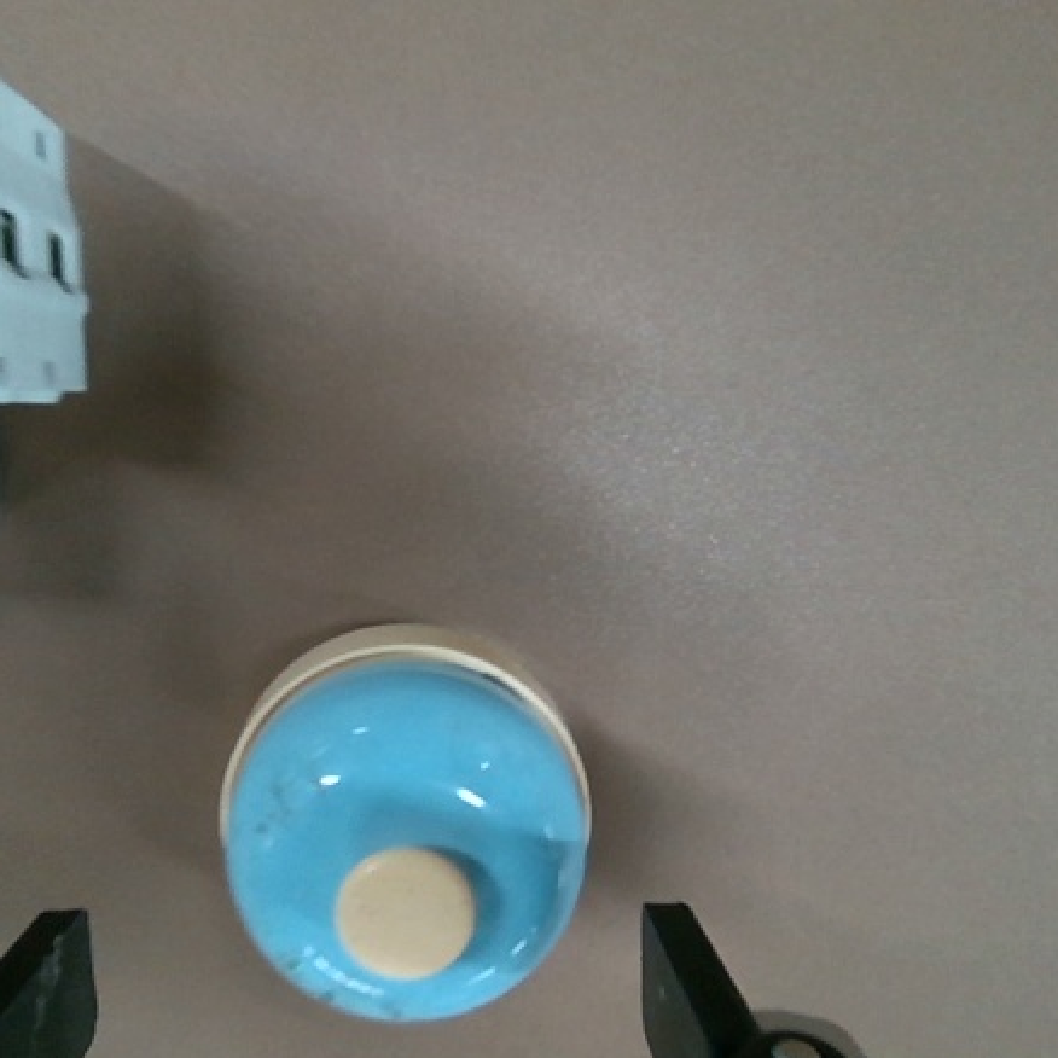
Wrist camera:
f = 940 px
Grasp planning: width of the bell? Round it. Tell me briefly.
The bell has a width of 2 in.
